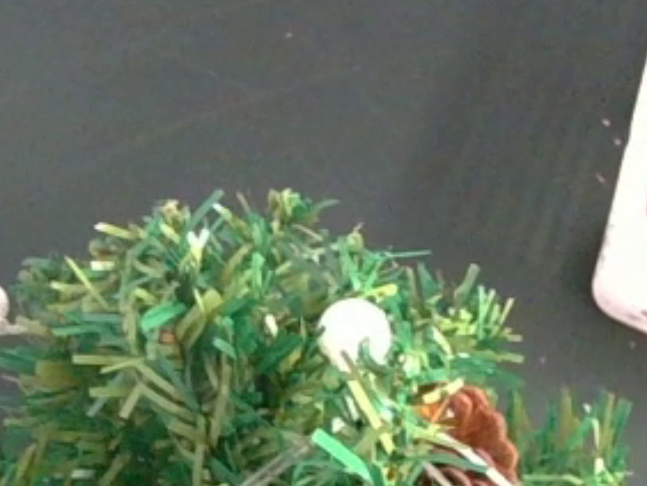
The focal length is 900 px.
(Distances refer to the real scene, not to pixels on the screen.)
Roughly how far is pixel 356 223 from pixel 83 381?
1.002 ft

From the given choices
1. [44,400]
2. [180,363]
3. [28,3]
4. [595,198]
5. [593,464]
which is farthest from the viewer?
[595,198]

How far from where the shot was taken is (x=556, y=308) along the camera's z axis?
49.3 centimetres

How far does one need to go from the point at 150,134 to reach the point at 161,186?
0.03 meters

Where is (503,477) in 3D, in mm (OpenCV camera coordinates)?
(39, 52, 203)

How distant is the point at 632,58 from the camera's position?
584mm

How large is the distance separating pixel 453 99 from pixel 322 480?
0.42 meters

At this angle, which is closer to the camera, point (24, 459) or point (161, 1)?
point (24, 459)

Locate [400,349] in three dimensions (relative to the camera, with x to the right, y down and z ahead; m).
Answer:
(0.017, 0.024, 0.203)

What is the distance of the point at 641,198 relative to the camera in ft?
1.33

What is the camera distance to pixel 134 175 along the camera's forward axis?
0.47m

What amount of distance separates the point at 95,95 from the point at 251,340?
13.24 inches

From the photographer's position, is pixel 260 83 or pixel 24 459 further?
pixel 260 83

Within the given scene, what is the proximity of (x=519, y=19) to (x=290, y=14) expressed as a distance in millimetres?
146

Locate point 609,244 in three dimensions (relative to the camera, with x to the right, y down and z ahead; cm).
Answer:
(14.1, 0.1, 46.5)

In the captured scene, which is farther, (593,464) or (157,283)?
(593,464)

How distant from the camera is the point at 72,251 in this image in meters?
0.44

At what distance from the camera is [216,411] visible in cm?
17.6

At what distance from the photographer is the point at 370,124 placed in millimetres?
516

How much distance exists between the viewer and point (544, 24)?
22.83 inches

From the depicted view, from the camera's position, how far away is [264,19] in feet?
1.74

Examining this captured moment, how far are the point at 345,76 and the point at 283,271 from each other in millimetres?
346

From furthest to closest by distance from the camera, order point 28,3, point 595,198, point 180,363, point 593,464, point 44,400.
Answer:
point 595,198, point 28,3, point 593,464, point 44,400, point 180,363
